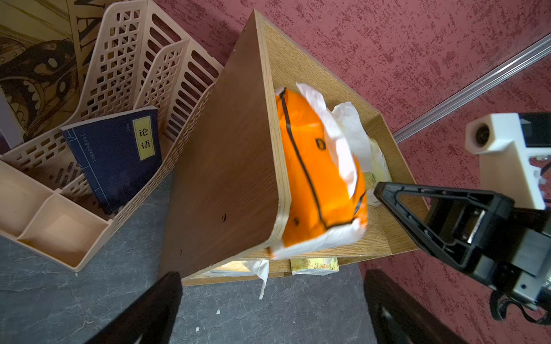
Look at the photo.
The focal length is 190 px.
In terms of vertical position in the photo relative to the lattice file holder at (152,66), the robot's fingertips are further down.
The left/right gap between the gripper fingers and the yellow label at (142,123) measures 0.237 metres to the left.
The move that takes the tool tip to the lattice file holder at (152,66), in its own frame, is 0.188 metres to the left, 0.088 metres up and 0.274 metres forward.
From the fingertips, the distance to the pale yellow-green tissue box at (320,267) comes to 0.298 metres.
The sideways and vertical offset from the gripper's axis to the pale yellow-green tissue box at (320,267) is 0.086 metres to the right and 0.221 metres down.
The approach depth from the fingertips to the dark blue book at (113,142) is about 0.250 metres.
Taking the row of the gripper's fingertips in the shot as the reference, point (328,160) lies above it.
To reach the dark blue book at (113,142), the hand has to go left.
